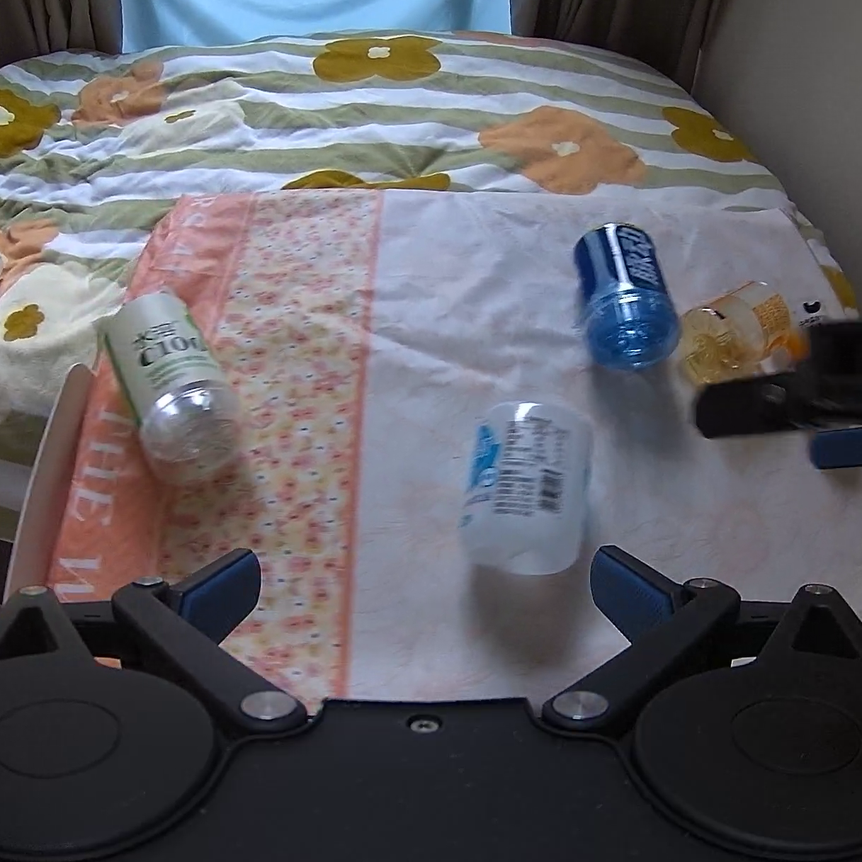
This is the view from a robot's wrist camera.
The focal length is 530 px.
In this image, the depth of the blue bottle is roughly 29.7 cm.
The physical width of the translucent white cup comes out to 6.1 cm.
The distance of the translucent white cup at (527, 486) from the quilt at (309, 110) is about 85.2 cm.
